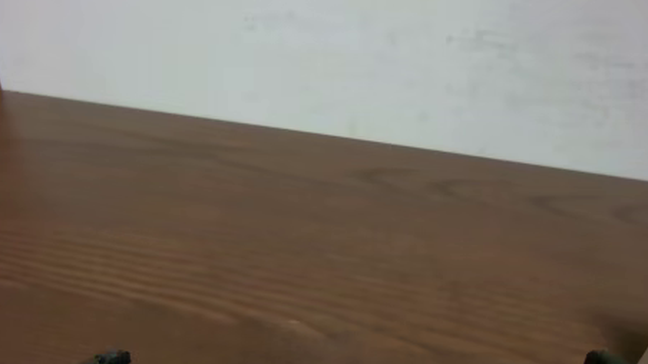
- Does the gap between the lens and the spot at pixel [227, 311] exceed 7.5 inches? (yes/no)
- yes
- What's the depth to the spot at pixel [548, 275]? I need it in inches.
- 15.5 inches
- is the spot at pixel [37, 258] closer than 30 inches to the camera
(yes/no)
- yes
